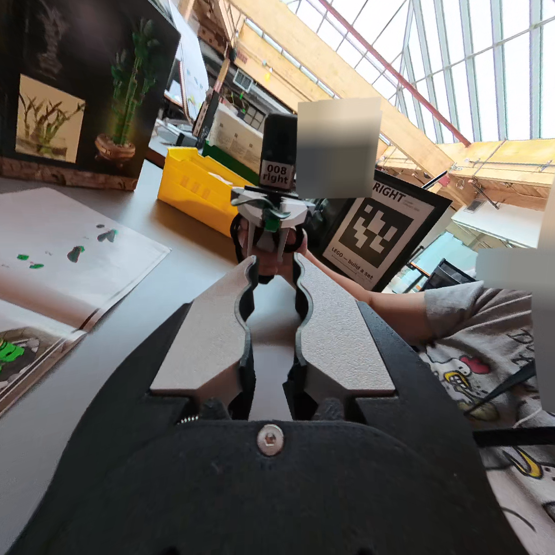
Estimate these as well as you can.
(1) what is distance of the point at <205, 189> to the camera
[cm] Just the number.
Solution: 48.4
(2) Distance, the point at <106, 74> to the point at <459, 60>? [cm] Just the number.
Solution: 743.7
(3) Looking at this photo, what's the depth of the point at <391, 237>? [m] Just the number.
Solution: 0.624
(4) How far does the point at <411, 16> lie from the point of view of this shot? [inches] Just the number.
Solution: 193.8
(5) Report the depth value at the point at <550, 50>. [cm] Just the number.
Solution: 388.6
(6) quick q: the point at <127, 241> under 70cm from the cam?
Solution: Yep
